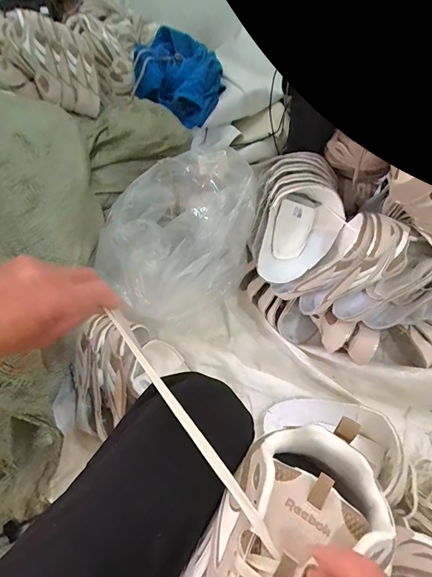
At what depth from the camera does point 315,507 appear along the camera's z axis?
251 millimetres

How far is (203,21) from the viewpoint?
1.345 metres

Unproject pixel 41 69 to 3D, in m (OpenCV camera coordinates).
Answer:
(-0.494, -0.621, 0.970)

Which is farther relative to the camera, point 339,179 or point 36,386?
point 339,179

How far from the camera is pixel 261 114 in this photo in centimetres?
116.0

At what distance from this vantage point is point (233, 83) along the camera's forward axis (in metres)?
1.186

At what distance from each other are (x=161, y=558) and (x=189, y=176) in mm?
757

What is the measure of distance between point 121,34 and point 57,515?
1.354 metres

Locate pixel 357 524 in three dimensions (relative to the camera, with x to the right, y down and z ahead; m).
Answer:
(0.103, 0.171, 0.249)

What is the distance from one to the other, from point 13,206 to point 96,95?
714mm

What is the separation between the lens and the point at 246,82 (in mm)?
1186

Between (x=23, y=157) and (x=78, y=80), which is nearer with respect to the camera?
(x=23, y=157)

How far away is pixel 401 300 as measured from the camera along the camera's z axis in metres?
0.650

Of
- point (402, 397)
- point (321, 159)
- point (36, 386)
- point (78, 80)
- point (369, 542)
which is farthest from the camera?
point (78, 80)

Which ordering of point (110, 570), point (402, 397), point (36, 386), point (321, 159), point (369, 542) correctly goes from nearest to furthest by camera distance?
point (369, 542)
point (110, 570)
point (36, 386)
point (402, 397)
point (321, 159)

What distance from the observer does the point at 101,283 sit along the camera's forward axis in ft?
0.858

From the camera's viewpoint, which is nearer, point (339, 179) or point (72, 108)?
point (339, 179)

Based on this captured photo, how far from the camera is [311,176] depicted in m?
0.721

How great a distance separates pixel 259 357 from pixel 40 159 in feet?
1.801

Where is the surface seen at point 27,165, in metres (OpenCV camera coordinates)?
(-0.294, -0.191, 0.534)

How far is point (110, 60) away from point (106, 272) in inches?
29.80

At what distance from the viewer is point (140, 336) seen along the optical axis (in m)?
0.714

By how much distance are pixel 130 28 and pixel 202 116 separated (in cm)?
41.0
